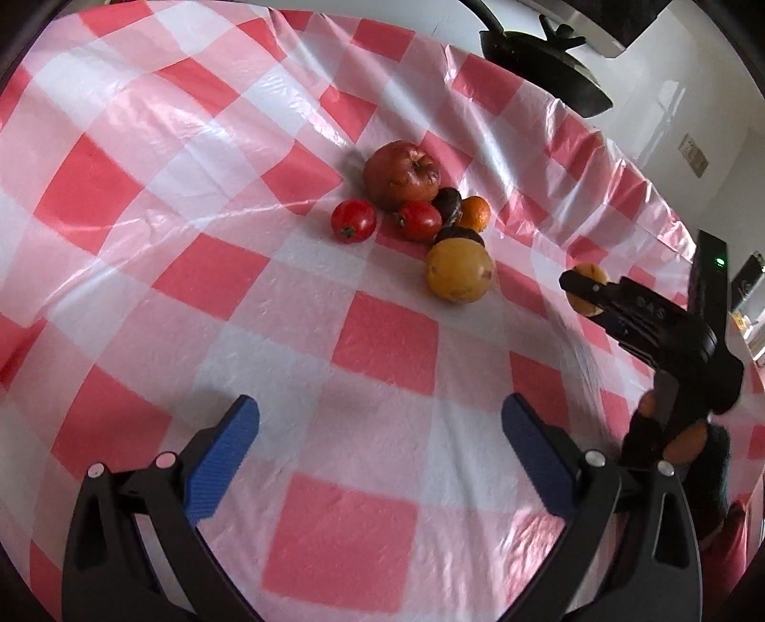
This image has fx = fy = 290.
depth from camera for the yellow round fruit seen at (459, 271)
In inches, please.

7 inches

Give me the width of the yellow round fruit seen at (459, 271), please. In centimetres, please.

4 centimetres

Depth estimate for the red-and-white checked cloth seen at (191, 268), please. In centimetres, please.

15 centimetres

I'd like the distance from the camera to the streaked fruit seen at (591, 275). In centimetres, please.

20 centimetres

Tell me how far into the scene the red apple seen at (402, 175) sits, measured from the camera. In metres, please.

0.21 metres

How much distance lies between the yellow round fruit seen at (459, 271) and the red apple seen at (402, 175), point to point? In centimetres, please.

10 centimetres

